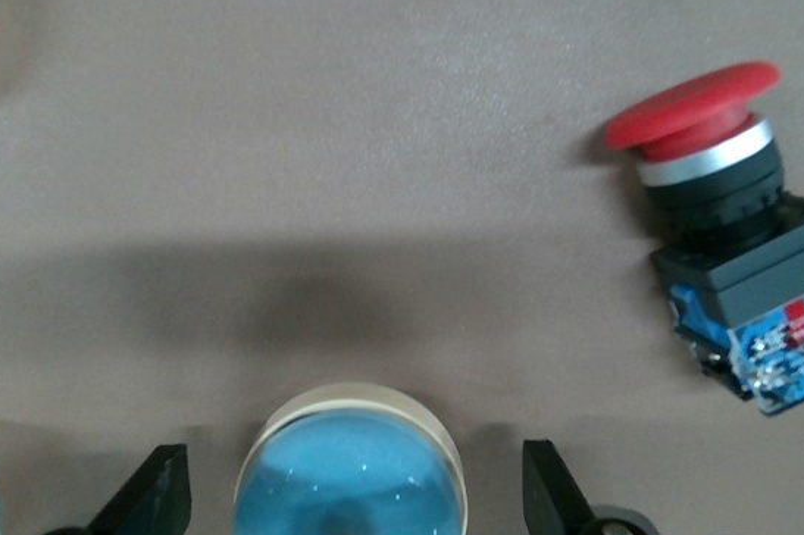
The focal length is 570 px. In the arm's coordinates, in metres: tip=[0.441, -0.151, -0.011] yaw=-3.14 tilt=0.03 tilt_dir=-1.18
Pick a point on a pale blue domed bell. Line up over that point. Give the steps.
Pale blue domed bell: at (347, 497)
Going straight down, the gripper lands at: (355, 453)
Error right in the image: about 0.001 m
Error up in the image: about 0.003 m
Image right, in the arm's axes = (cos(yaw), sin(yaw)) = (cos(-3.14), sin(-3.14)) = (-1.000, -0.002)
Image up, in the arm's axes = (-sin(yaw), cos(yaw)) = (0.002, -1.000)
Move = error right * image right + error up * image up = 0.001 * (-1.000, -0.002) + 0.003 * (0.002, -1.000) = (-0.001, -0.003) m
Target = tip + move = (0.441, -0.151) + (-0.001, -0.003) = (0.440, -0.154) m
Length of the move = sqrt((-0.001)^2 + (-0.003)^2) = 0.003 m
Lined up to begin with (within 0.02 m)? 0.003 < 0.02, so yes
